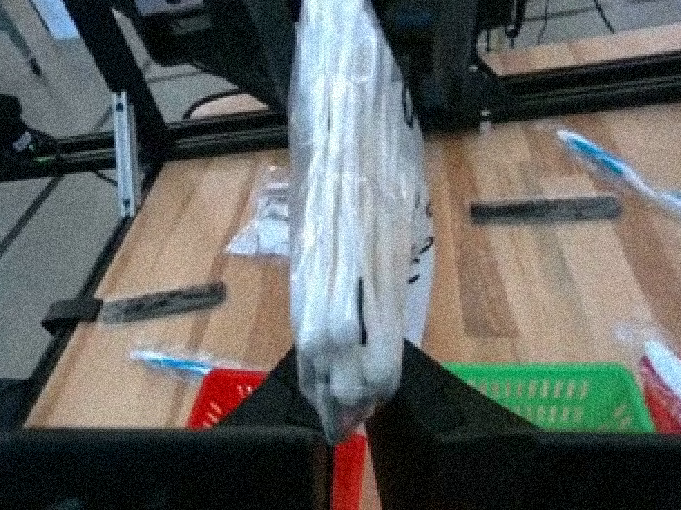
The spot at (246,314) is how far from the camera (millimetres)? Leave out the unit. 411
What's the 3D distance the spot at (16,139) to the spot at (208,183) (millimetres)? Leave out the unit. 323
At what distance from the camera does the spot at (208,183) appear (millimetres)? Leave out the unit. 561
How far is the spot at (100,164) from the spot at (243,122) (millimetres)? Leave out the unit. 217
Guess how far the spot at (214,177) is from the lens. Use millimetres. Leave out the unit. 569
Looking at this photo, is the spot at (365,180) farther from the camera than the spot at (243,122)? no
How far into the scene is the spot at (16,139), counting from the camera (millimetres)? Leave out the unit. 628
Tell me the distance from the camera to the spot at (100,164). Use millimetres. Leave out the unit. 630
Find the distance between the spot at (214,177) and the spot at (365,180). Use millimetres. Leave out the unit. 523
